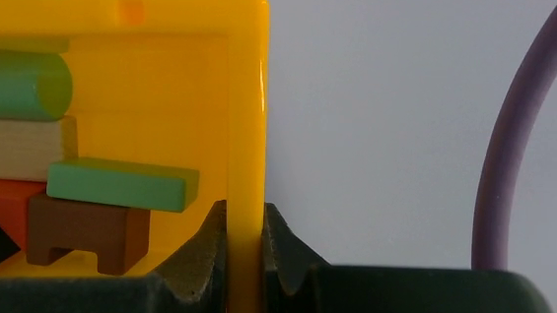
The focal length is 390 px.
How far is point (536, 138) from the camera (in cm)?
47.2
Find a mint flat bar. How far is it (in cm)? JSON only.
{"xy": [124, 185], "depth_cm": 14.8}
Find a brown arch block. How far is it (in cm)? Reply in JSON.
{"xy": [89, 233], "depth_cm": 15.4}
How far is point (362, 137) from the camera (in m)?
0.54
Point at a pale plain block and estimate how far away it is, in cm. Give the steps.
Location: (6, 148)
Endpoints: (8, 120), (8, 179)
Size in the image = 179 - 120 = 59 px
Real size ~ 2.6 cm
Distance = focal length * real size / size in the image = 390 * 2.6 / 59 = 17.2 cm
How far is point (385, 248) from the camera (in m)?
0.56
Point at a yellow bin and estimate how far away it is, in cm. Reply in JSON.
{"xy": [246, 107], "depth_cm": 10.6}
